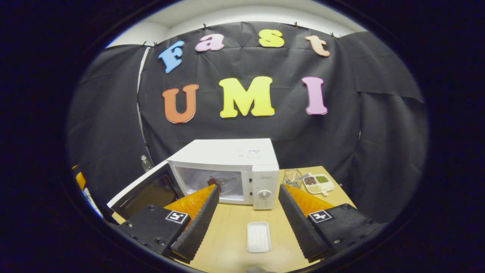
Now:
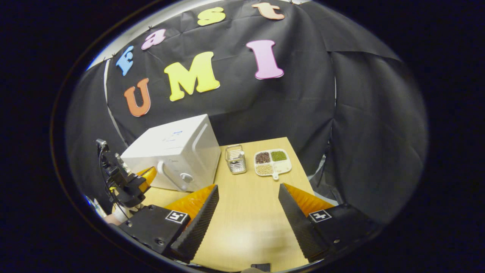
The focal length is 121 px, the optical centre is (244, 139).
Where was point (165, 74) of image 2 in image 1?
[219, 87]
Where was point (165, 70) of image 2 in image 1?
[220, 83]
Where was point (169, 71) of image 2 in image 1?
[224, 85]
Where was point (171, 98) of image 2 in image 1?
[221, 114]
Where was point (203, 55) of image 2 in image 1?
[263, 79]
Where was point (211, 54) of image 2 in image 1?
[270, 80]
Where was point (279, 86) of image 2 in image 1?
[320, 121]
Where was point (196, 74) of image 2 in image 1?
[254, 97]
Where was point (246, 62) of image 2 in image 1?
[300, 96]
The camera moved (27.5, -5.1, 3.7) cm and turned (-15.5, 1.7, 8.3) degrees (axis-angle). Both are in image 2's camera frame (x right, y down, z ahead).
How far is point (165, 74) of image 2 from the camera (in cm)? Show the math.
Same point in image 1: (219, 87)
Lens distortion: too large to triangulate
Depth ≈ 56.1 cm
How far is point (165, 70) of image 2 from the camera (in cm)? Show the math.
Same point in image 1: (220, 83)
Lens distortion: too large to triangulate
Depth ≈ 54.5 cm
